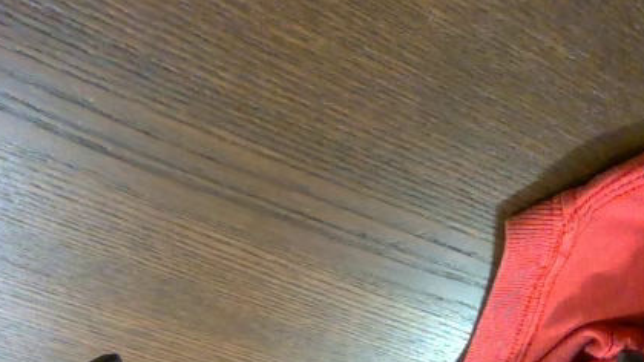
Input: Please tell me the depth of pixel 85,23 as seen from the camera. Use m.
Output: ~0.148m
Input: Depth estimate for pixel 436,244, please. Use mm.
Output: ~173mm
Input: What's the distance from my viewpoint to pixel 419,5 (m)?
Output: ~0.142m
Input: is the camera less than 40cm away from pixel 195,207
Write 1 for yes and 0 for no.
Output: 1
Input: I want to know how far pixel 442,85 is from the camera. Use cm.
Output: ~15.1cm
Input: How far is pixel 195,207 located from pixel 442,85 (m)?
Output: ~0.089m
